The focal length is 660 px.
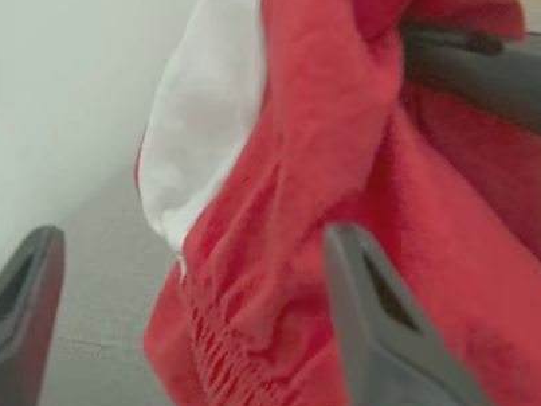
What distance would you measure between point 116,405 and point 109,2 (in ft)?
1.959

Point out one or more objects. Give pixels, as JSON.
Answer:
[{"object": "clothing", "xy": [400, 160]}]

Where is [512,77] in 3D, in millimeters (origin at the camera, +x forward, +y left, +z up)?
(169, -58, 30)

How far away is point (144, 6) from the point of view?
95.4cm

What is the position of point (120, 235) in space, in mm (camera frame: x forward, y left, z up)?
(586, 137, -30)

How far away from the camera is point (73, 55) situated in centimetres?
79.9

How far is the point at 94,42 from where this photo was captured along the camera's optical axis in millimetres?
846

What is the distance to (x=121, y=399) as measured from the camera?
0.458m

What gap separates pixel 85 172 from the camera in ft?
2.720

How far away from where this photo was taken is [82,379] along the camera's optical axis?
1.546 ft

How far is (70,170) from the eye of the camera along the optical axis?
0.801 meters

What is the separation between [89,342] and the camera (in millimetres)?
483
